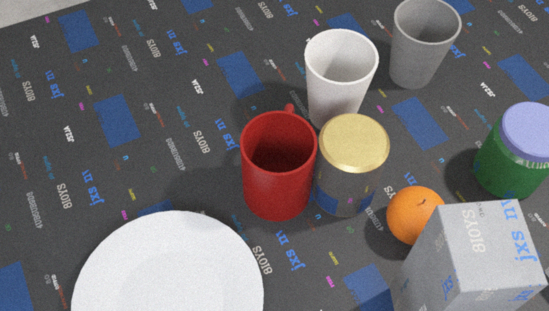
Prompt: Who is nearer to the camera, the cup near (338, 65) or the surface at (532, 163)?
Response: The surface at (532, 163)

Prompt: how far the mug near (278, 153) from the jar near (515, 152)
Roughly is fine. Spell it out.
Response: Twenty-six centimetres

Prompt: I'm wondering how far the box near (470, 261) is from the surface at (292, 134). Roughly is fine. Spell it out.
Response: Twenty-seven centimetres

Prompt: Are the camera and the box near (470, 261) separated by more than 29 centimetres?
Response: Yep

Prompt: For this image, determine the depth of the mug near (278, 153). Roughly is fine. Spell it out.
Response: Sixty-seven centimetres

